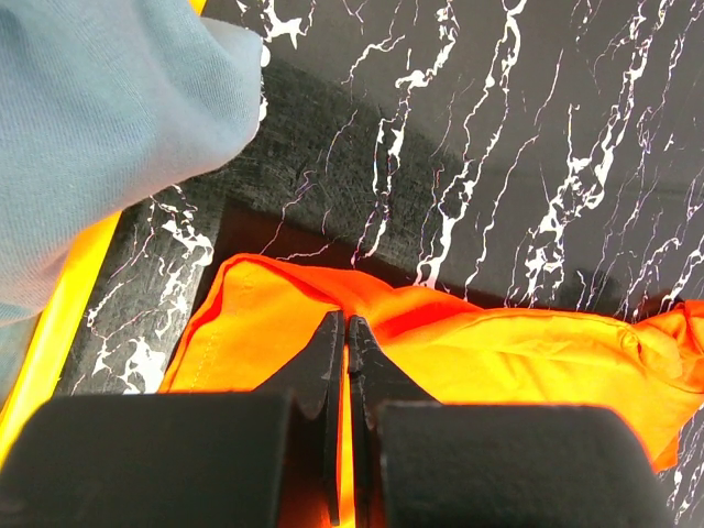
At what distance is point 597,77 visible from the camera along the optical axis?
319 mm

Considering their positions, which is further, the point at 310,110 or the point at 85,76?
the point at 310,110

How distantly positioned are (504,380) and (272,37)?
0.30 metres

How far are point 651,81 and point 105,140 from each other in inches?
16.24

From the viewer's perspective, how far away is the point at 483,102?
28.1 cm

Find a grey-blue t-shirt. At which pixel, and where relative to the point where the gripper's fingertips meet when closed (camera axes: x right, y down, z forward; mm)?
(109,132), offset (-46, -46, -65)

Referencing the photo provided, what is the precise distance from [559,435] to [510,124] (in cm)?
30.1

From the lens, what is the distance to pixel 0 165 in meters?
0.07

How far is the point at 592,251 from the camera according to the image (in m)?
0.37

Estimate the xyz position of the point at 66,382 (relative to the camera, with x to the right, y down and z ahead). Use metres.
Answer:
(-0.147, 0.059, 0.218)

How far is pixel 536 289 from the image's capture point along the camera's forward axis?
0.35 meters

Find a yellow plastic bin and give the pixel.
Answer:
[50,329]

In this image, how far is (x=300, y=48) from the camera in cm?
22.4

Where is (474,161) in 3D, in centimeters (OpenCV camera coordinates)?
(8.2, -7.3, 29.1)

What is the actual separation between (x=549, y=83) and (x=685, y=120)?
176 mm

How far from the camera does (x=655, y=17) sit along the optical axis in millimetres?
328

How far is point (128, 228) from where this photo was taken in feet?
0.69
